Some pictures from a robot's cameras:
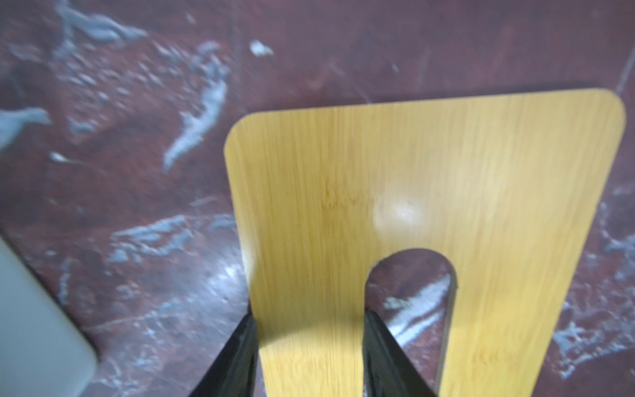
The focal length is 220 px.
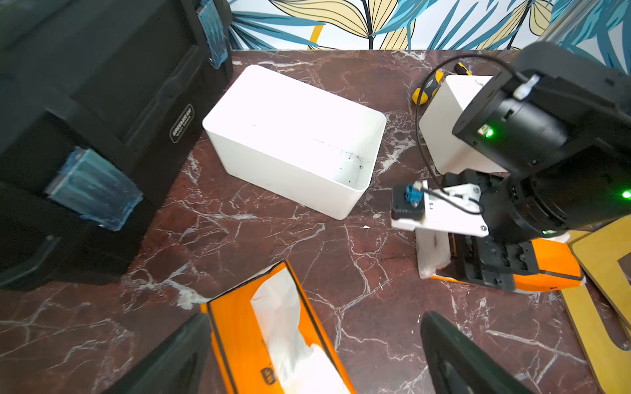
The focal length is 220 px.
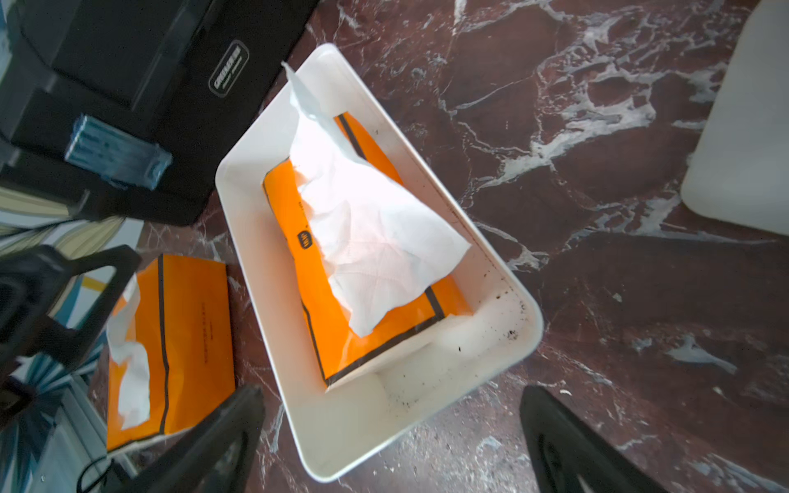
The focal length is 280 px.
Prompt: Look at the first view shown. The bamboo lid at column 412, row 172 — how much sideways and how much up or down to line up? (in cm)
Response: 3.4 cm right and 6.0 cm up, roughly.

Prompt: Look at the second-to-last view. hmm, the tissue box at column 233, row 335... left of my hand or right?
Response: From what I can see, left.

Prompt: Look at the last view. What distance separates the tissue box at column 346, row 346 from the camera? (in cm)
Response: 15.1 cm.

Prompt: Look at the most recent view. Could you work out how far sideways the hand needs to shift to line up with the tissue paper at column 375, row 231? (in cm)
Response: Should be 0.8 cm left.

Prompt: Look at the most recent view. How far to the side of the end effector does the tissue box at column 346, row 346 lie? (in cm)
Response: 2.4 cm left, approximately.

